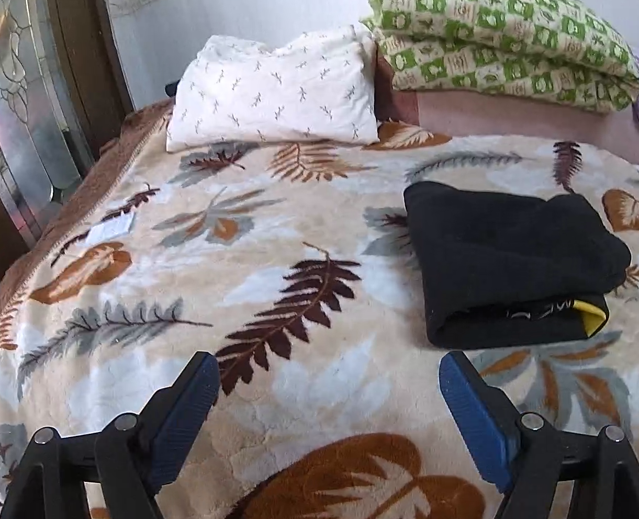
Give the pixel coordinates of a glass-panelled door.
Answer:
(15,82)

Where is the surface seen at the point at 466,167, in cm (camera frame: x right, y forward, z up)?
(20.9, 41.5, 13.3)

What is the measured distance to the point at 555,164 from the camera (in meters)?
0.410

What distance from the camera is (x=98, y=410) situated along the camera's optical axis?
177 millimetres

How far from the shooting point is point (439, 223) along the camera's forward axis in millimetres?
229

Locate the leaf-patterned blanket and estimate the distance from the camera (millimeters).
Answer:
(292, 218), 353 millimeters

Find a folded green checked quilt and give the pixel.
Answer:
(496, 45)

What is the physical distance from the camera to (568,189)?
0.346 meters

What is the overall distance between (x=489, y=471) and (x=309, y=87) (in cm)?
53.0

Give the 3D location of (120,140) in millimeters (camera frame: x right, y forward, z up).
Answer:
(-457, 600, 273)

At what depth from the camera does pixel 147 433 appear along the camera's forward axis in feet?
0.211

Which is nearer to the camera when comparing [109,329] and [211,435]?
[211,435]

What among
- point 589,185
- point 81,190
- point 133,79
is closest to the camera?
point 589,185

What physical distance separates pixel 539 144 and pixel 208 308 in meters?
0.593

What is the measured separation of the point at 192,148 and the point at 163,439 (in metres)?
0.574

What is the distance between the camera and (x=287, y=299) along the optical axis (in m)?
0.259

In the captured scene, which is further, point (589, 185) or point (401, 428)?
point (589, 185)

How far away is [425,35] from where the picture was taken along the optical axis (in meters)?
0.423

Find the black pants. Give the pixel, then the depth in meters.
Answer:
(512, 260), 0.193 meters

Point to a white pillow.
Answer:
(271, 92)

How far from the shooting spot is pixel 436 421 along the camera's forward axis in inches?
6.54

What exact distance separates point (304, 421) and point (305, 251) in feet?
0.542
